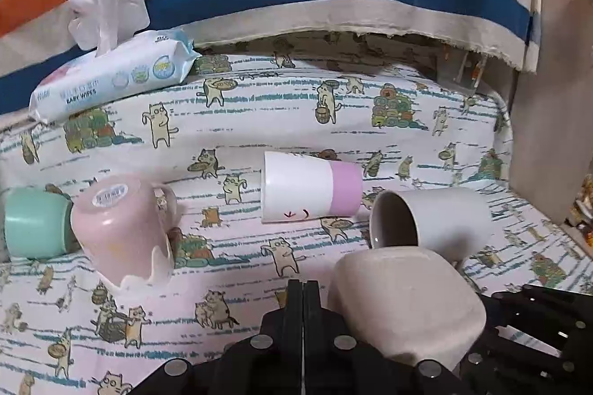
Would the white mug have to shift left in the image to move horizontally toward the pink cup seen at (123, 231)? Answer: yes
If you read the photo like a line of English text, does the white mug come before or after the middle? Answer: after
Which side of the pink cup seen at (123, 231), right or left as the camera sees it, would you poke so that it slides farther from the beige square cup seen at (405, 312)? Answer: right
Splitting the photo down the middle, which half would be wrong to throw away if the beige square cup seen at (405, 312) is needed, left or right? Answer: right
If the two were slid sideways, each keeping its distance from the camera, until they overlapped in the picture, which of the pink cup seen at (123, 231) or the white-and-pink cup seen at (309, 191) would be on top? Answer: the pink cup
